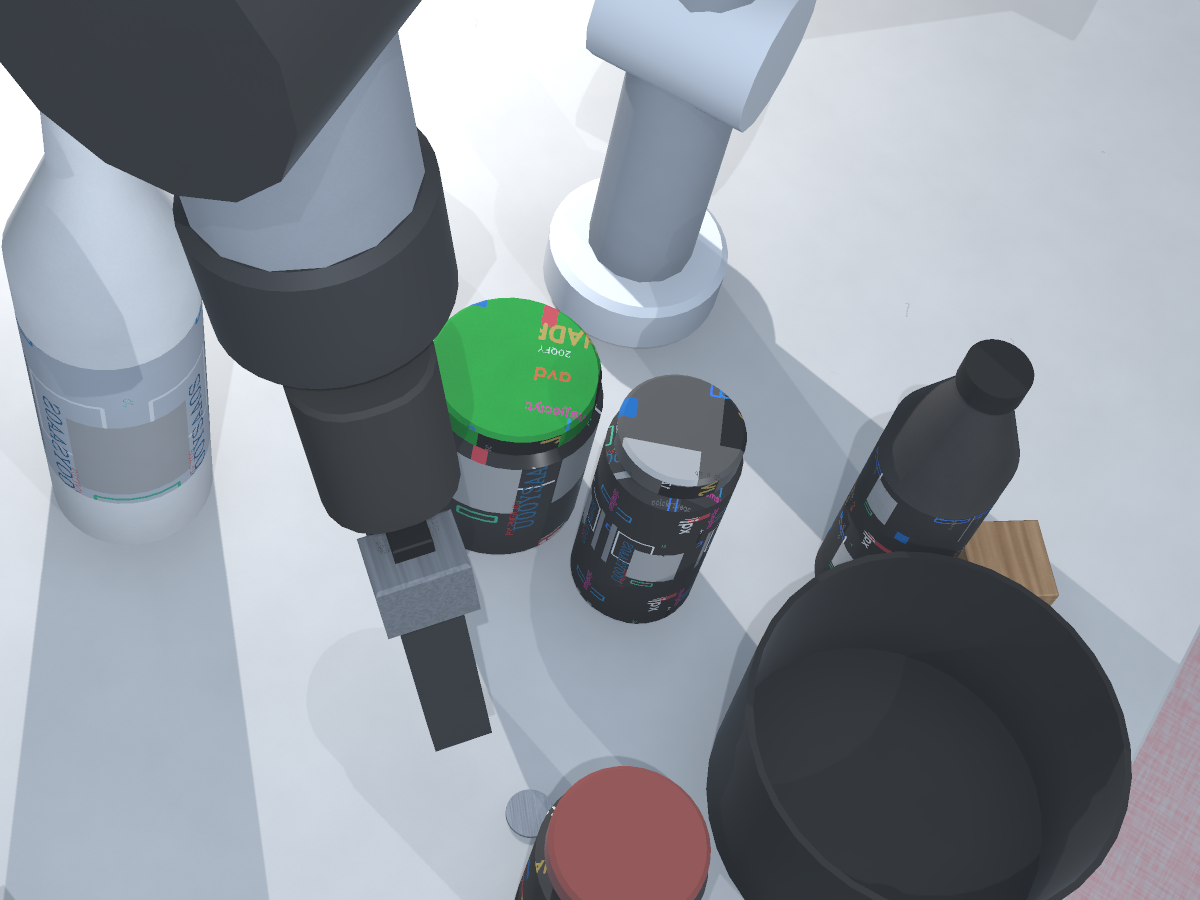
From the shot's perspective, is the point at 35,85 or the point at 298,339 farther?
the point at 298,339

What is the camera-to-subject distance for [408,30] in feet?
3.421

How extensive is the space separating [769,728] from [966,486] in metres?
0.159

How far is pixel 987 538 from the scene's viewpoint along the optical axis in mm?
867

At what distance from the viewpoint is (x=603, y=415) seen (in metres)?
0.921

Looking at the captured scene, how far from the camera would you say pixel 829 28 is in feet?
3.605

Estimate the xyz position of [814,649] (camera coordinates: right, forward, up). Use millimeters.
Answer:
(105, 857, -97)

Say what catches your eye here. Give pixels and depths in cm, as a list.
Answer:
- jar [657, 497]: 75.8 cm
- coin [527, 812]: 79.9 cm

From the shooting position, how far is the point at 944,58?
1.101 meters

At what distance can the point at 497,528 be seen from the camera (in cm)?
83.9

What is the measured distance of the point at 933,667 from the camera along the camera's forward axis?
868mm

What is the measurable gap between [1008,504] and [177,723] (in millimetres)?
441

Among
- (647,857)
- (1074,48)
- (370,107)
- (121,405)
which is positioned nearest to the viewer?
(370,107)

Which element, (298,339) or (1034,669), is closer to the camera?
(298,339)

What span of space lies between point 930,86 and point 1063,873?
51.7cm

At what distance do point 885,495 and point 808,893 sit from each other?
180 millimetres

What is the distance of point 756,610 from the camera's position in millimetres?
874

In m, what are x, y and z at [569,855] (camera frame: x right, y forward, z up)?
(-0.012, 0.685, -0.158)
